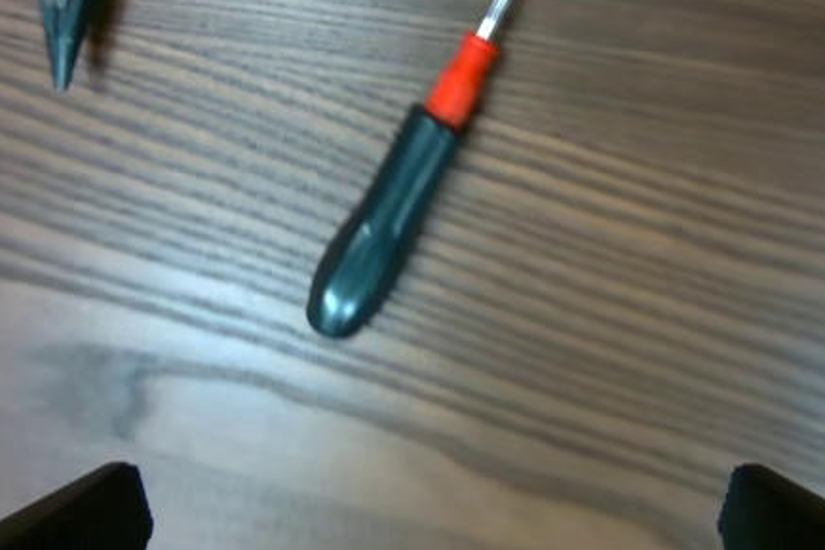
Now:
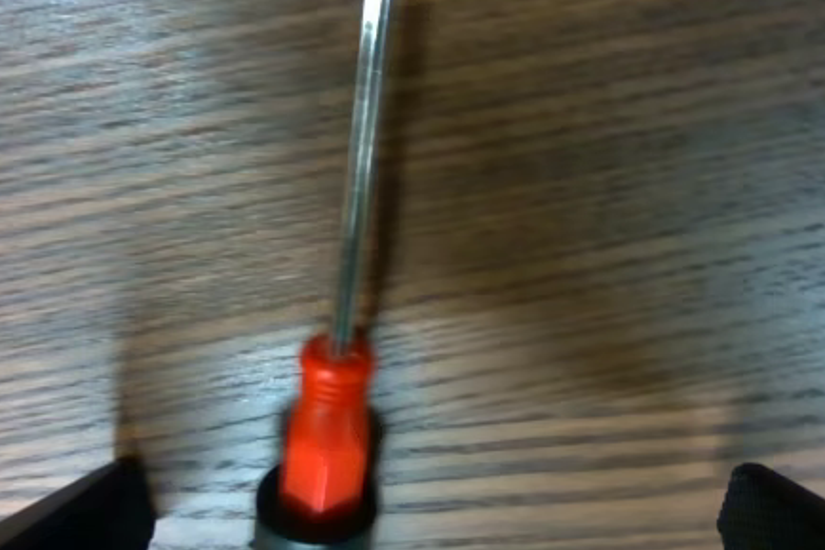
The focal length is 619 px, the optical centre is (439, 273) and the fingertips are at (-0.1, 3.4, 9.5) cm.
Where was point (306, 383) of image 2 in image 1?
[468, 43]
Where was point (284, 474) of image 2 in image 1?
[434, 92]
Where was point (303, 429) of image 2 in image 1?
[456, 66]
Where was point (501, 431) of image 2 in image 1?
[540, 138]
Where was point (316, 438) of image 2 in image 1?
[461, 74]
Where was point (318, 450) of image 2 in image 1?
[458, 81]
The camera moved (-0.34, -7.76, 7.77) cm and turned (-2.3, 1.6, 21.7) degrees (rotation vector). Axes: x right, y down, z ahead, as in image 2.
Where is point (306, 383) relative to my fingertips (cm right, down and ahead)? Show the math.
Same point in image 1: (468, 43)
Lens distortion: small
With the camera's turn undone = (468, 43) rotated by (2.3, -1.6, -21.7) degrees = (358, 24)
Parallax in y = 24 - 383 = -359 px
Pixels from centre = 24 - 273 = -249 px
Depth = (focal length * move down - pixels from centre * move ahead) / parallax = (619 * (-7.76) - (-249) * 7.77) / (-359) = (-4803.44 - (-1934.73)) / (-359) = -2868.71 / (-359) = 8.0 cm
Right of the camera = (x - centre x) * depth / focal length = (306 - 439) * 8.0 / 619 = -1.7 cm
Down from the camera = (y - centre y) * depth / focal length = (383 - 273) * 8.0 / 619 = 1.4 cm
Offset = (right, down, depth) - fingertips = (-1.7, 1.4, 8.0) - (-0.1, 3.4, 9.5) = (-1.6, -2.0, -1.5) cm
Would the fingertips close on that exact spot? no
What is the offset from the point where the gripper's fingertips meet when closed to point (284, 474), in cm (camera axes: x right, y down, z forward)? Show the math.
Same point in image 1: (434, 92)
Lens distortion: small
With the camera's turn undone = (434, 92) rotated by (2.3, -1.6, -21.7) degrees = (345, 83)
Parallax in y = 83 - 474 = -391 px
Pixels from centre = 83 - 273 = -190 px
Depth = (focal length * move down - pixels from centre * move ahead) / parallax = (619 * (-7.76) - (-190) * 7.77) / (-391) = (-4803.44 - (-1476.3)) / (-391) = -3327.14 / (-391) = 8.5 cm
Right of the camera = (x - centre x) * depth / focal length = (284 - 439) * 8.5 / 619 = -2.1 cm
Down from the camera = (y - centre y) * depth / focal length = (474 - 273) * 8.5 / 619 = 2.8 cm
Offset = (right, down, depth) - fingertips = (-2.1, 2.8, 8.5) - (-0.1, 3.4, 9.5) = (-2.0, -0.6, -1.0) cm
Would the fingertips close on that exact spot? maybe
